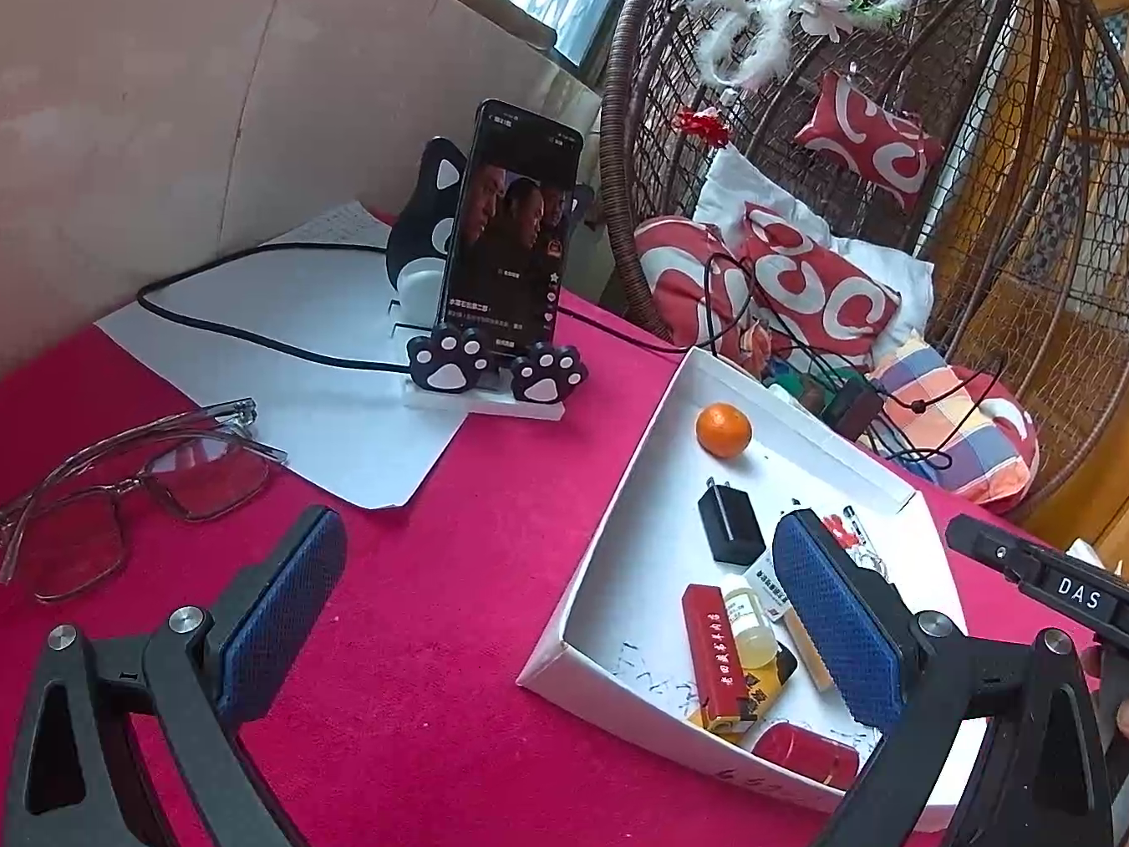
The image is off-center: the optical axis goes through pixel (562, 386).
What is the 3D position of the white bottle relative to the camera, given as x, y, z in meters with axes x forward, y right, z up?
(0.188, 0.083, -0.111)

